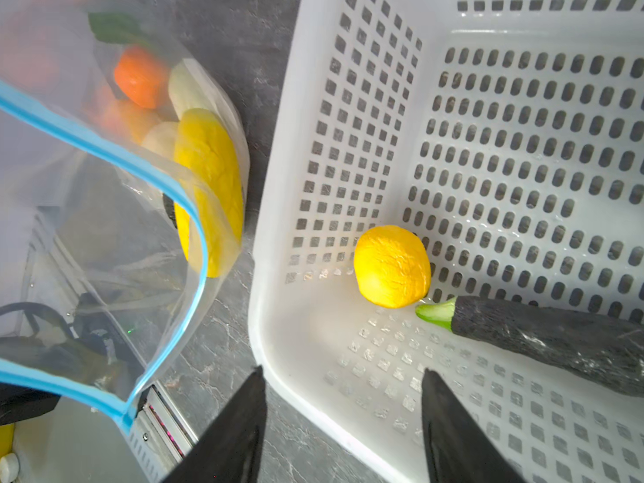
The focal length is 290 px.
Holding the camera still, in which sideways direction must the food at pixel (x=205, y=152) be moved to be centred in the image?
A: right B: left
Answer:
A
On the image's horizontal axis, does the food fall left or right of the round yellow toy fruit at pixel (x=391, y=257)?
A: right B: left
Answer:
B
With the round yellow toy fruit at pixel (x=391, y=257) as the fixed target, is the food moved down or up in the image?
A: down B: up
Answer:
A
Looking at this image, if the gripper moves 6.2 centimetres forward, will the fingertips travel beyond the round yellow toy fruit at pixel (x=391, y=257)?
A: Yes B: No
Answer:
B
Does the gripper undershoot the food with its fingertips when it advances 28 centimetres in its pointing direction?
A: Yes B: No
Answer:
B
